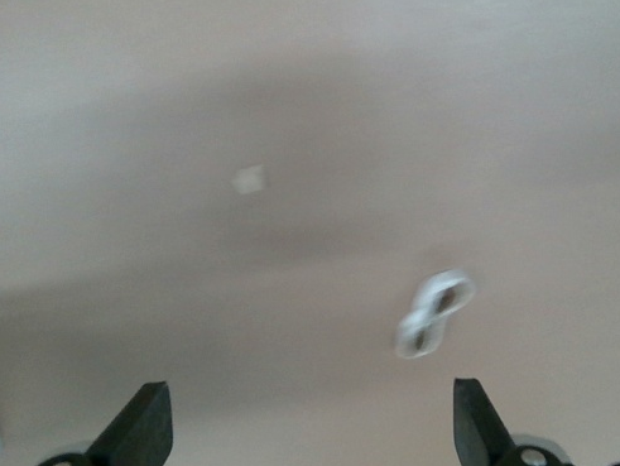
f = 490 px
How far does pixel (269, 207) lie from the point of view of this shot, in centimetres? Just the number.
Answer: 36.9
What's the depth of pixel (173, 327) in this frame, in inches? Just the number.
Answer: 16.5
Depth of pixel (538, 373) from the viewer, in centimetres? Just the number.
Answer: 39.3
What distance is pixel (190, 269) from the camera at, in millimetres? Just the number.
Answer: 397
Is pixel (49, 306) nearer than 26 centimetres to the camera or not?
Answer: no
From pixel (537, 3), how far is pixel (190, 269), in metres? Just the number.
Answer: 0.314
